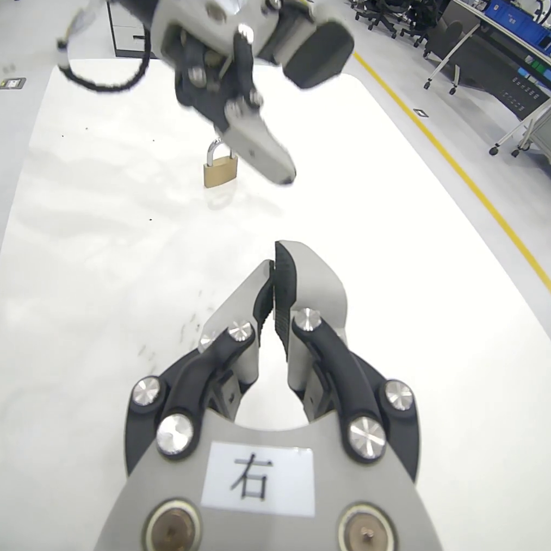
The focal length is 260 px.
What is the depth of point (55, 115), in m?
0.358
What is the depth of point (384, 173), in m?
0.408
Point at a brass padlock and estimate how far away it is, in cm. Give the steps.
Position in the image: (221, 170)
Endpoints: (206, 163), (237, 163)
Span in pixels = 237 − 206 = 31 px
Actual span ≈ 3.9 cm
Distance = focal length × actual span / span in pixels = 260 × 3.9 / 31 = 32.7 cm
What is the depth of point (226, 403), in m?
0.079
